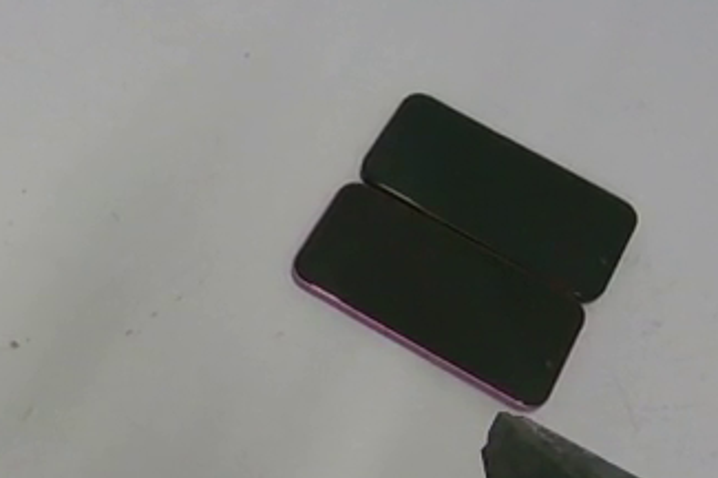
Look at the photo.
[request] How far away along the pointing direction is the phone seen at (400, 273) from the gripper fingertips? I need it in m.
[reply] 0.226 m
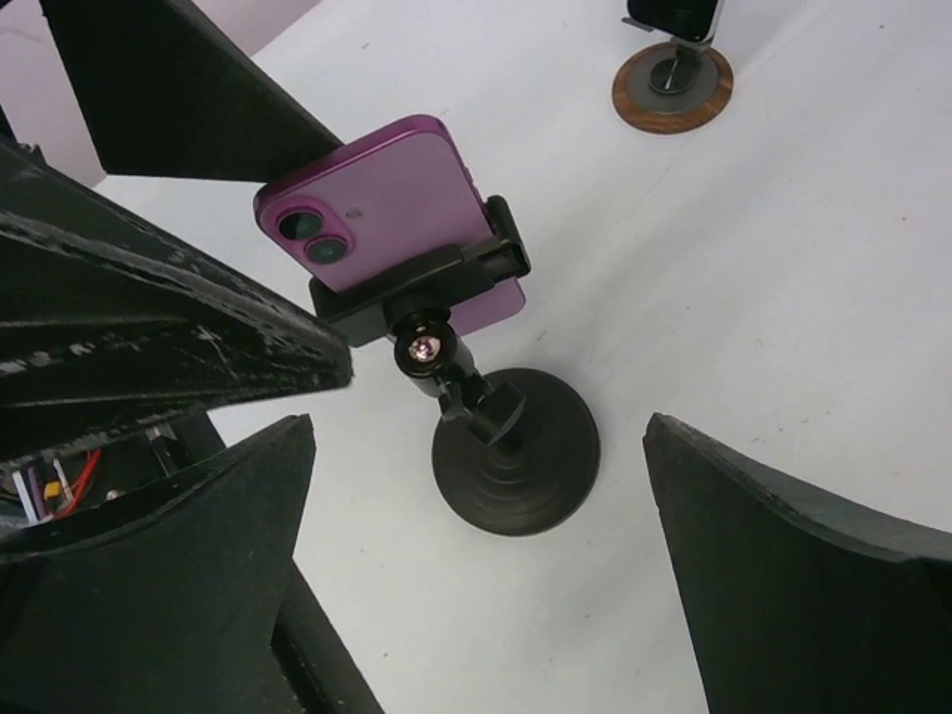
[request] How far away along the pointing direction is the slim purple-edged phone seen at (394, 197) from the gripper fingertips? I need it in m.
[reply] 0.088 m
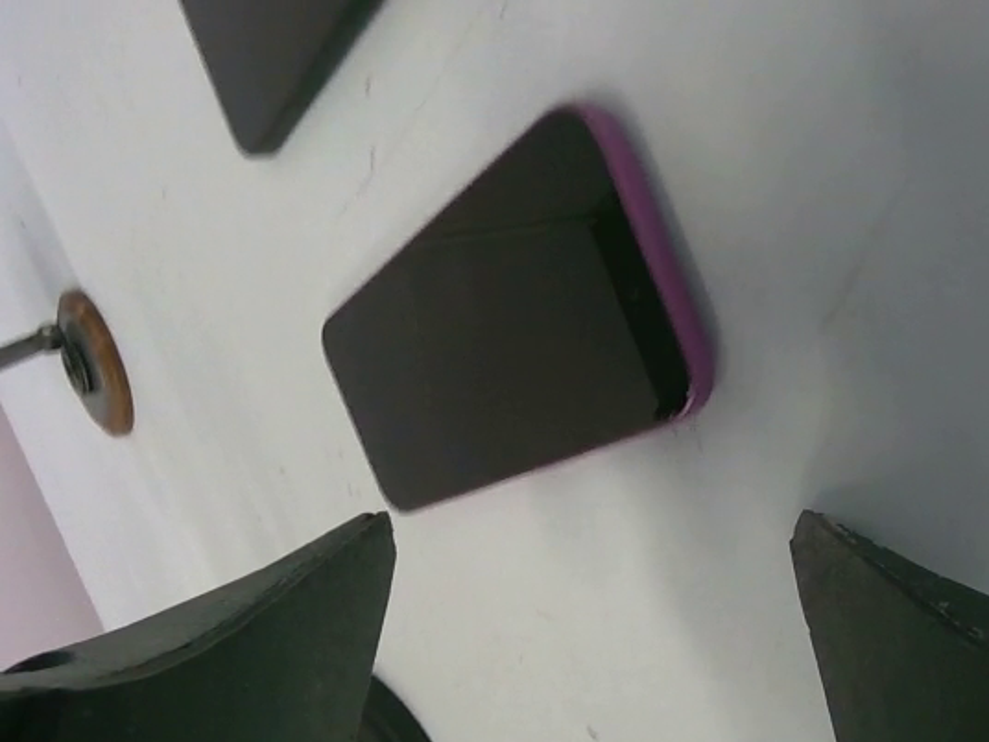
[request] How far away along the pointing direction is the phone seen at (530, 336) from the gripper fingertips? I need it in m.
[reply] 0.049 m
